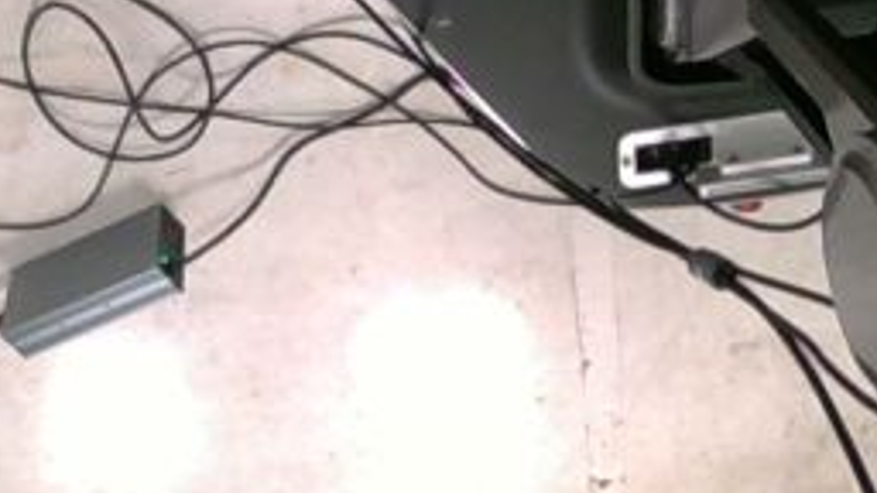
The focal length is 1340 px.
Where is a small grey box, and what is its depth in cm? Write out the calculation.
Location: (121, 265)
Edges: (0, 321), (184, 239)
Apparent size = √((184 − 0)² + (321 − 239)²) = 201 px
Real size ≈ 21.9 cm
Depth = focal length × real size / apparent size = 1340 × 21.9 / 201 = 146.0 cm
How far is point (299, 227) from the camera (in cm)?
146.2
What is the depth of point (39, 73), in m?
1.320
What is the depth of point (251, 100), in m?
1.354
